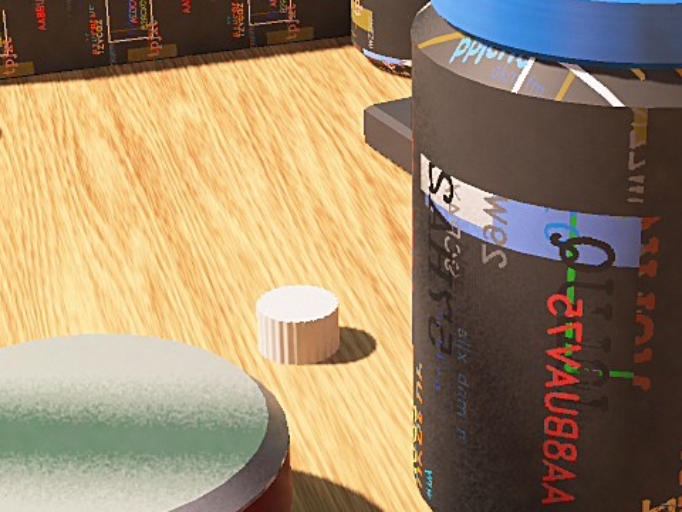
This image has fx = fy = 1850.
Kindly provide the distance between the spot at [124, 400] and the spot at [471, 272].
a) 7.8 cm
b) 11.4 cm
a
If you stretched a string from the jar at [625, 224] straight to the cap at [297, 324], how long would it be?
a) 7.0 cm
b) 14.0 cm
c) 1.7 cm
d) 3.4 cm
b
What's the camera depth reading for the jar at [625, 224]?
a) 33.4 cm
b) 22.3 cm
a
In this image, is the cap at [297, 324] over 20 cm away from the camera?
a) No
b) Yes
b
Report the depth value at the spot at [124, 400].
a) 10.3 cm
b) 37.9 cm
c) 24.5 cm
d) 15.8 cm
b
In this image, is the spot at [151, 168] over 110 cm away from the camera?
a) No
b) Yes
a
The can at [80, 471] to the spot at [186, 427], how far?
2.5 cm
Need depth of the spot at [431, 322] from the camera.
a) 37.3 cm
b) 67.7 cm
a
